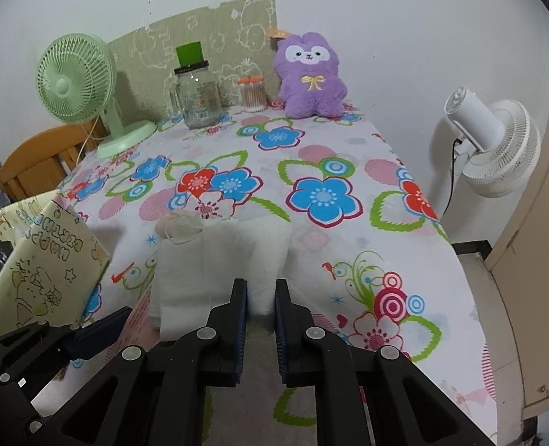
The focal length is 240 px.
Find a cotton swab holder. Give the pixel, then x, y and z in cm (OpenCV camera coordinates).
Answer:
(251, 95), at (-4.6, -28.0, 47.7)

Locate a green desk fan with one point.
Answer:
(77, 88)

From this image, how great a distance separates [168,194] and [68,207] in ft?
0.473

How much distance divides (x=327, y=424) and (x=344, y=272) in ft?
0.499

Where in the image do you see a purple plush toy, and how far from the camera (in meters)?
(312,76), 0.399 meters

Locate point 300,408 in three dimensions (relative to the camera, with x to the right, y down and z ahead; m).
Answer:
(0.018, 0.114, 0.116)

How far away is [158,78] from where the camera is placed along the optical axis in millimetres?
500

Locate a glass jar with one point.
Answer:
[199,99]

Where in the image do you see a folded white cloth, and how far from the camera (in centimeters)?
(218, 271), 12.8 centimeters

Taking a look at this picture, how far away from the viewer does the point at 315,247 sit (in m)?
0.209

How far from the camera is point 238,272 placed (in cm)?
12.4

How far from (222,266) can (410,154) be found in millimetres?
715

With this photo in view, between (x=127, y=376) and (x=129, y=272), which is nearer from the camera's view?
(x=127, y=376)

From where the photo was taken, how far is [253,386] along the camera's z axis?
129 millimetres

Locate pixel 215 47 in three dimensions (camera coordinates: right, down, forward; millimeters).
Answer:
(-135, -428, 457)

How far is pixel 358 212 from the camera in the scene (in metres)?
0.236

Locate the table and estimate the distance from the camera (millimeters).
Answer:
(410, 240), 203 millimeters

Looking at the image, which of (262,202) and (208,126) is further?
(208,126)

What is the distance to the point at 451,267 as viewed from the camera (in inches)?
6.84

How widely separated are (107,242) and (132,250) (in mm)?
51

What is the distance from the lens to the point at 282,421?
0.110m

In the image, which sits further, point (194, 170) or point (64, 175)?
point (64, 175)

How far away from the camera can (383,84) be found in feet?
1.647
